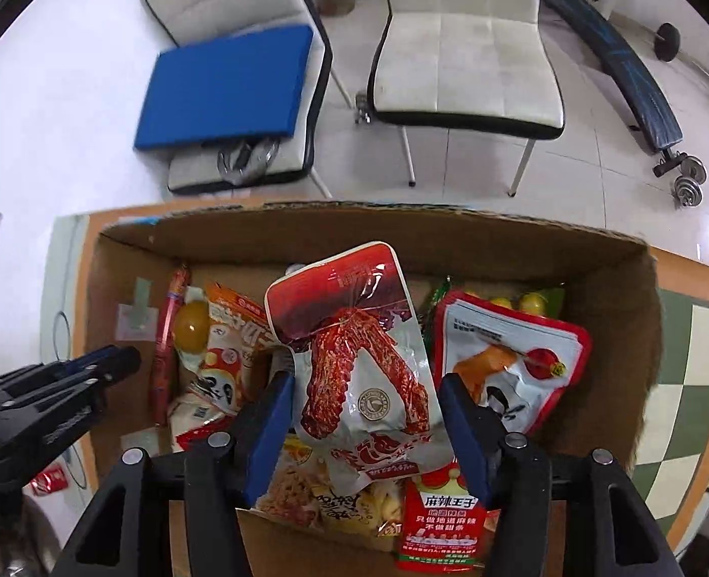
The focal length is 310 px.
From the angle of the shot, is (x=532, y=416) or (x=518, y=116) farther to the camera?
(x=518, y=116)

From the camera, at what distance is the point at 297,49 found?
0.534 m

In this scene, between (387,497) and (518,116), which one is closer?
(387,497)

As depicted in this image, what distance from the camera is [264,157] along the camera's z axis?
0.619m

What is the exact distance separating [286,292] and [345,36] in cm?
153.2

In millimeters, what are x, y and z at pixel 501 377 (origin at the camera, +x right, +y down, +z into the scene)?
(74, 45, 141)

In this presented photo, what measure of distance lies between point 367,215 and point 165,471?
11.5cm

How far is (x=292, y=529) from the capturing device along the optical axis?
0.701ft

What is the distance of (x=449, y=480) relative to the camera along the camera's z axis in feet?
0.521

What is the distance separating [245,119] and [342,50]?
889 millimetres

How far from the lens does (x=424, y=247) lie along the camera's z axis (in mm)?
152

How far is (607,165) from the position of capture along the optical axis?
2.527 ft

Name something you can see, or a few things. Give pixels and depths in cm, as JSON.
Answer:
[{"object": "sausage", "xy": [167, 340], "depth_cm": 23.6}, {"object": "box", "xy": [368, 224], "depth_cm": 13.3}]

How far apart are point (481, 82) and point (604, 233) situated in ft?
1.974

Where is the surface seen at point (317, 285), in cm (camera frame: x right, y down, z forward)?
(-1.4, -0.1, 11.9)

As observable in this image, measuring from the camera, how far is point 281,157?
2.025 feet

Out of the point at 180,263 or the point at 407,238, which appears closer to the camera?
the point at 407,238

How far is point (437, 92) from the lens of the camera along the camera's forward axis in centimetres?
53.0
